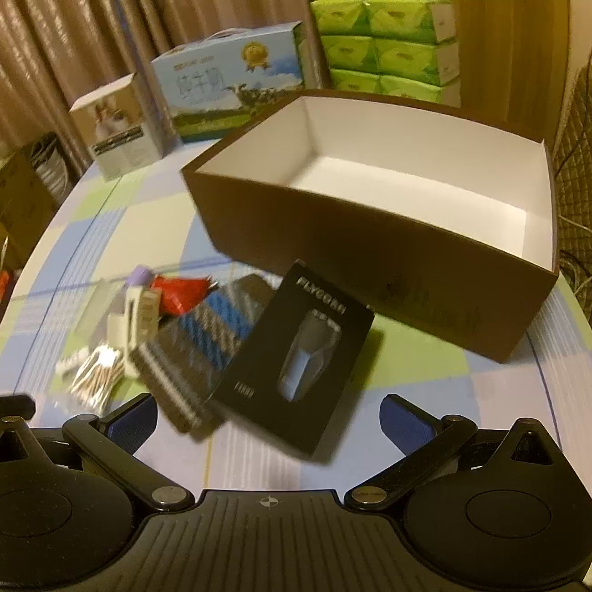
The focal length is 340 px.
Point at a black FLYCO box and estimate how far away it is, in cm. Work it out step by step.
Position in the image: (283, 383)
Edge pixels: (251, 332), (346, 381)
Size in pixels = sqrt((346 - 251)^2 + (381 - 332)^2) = 107 px
Actual size: about 7.4 cm
Distance from the camera = focal length * actual size / size in pixels = 340 * 7.4 / 107 = 23.5 cm
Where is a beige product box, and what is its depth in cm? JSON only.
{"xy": [124, 140], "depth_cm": 54.9}
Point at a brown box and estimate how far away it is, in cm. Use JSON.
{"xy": [422, 208], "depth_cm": 37.4}
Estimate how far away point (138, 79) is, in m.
0.511
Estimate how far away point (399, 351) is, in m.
0.278
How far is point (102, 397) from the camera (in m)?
0.290
